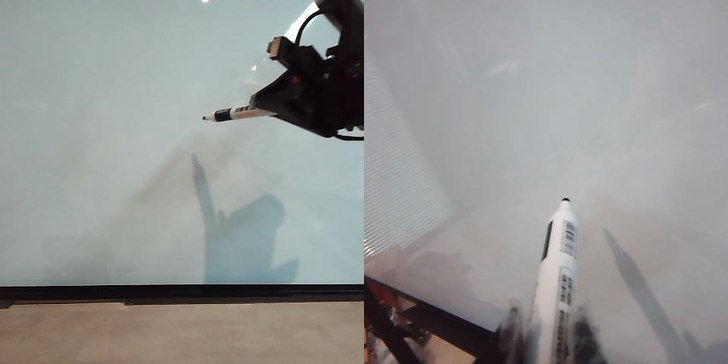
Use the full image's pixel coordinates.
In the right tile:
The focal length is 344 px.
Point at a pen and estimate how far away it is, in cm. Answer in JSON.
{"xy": [558, 280], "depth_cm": 12.2}
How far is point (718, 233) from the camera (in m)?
0.181
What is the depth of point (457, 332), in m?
0.524
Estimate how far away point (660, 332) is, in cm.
25.5
